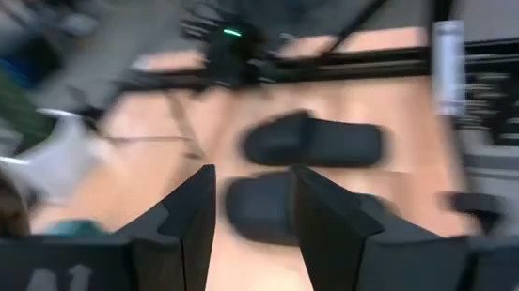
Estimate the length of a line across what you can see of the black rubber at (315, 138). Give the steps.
Real size ≈ 22.1 cm
Opposite edges: (246, 136), (383, 140)
Apparent size = √((383 - 246)² + (140 - 136)²) = 137 px
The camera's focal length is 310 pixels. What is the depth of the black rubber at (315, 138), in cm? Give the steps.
Depth = focal length × real size / apparent size = 310 × 22.1 / 137 = 50.0 cm
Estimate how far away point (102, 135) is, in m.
0.667
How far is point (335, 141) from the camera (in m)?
0.482
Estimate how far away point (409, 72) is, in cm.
58.0
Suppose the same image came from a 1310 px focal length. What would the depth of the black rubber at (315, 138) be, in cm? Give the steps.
Depth = focal length × real size / apparent size = 1310 × 22.1 / 137 = 211.3 cm
